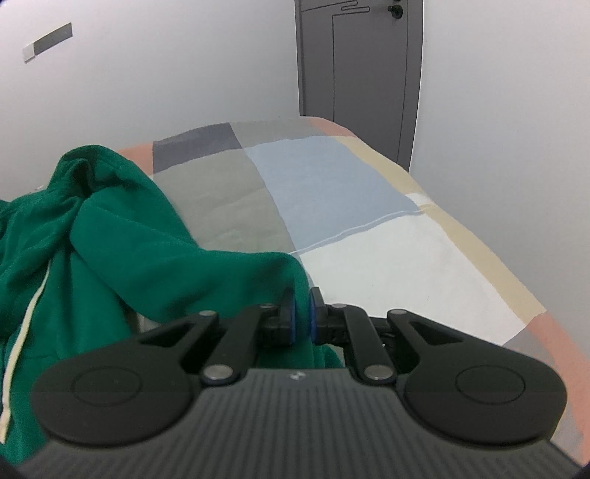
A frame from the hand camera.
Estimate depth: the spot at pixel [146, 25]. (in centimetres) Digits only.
95.7
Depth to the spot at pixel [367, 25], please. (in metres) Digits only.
0.824
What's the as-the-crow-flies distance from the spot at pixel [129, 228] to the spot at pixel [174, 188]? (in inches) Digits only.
7.7
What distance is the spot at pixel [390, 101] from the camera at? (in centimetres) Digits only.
91.3
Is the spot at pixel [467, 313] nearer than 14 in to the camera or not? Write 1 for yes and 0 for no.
1
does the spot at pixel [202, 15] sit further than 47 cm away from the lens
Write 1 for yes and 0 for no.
1
